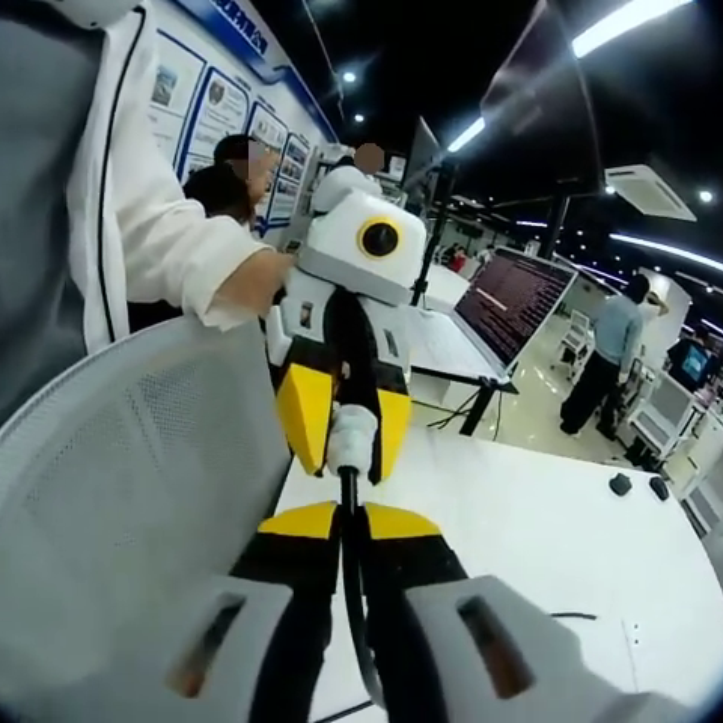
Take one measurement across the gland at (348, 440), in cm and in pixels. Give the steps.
Actual span ≈ 1.9 cm
Edge pixels: (328, 437), (373, 444)
Apparent span = √((373 − 328)² + (444 − 437)²) = 46 px
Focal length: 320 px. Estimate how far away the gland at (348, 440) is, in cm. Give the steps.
Distance from the camera = focal length × actual span ÷ apparent span = 320 × 1.9 ÷ 46 = 13.2 cm
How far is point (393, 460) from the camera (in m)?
0.14
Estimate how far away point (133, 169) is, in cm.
22.3
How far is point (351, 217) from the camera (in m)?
0.18
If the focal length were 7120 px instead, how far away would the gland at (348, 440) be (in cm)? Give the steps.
Distance from the camera = focal length × actual span ÷ apparent span = 7120 × 1.9 ÷ 46 = 294.1 cm
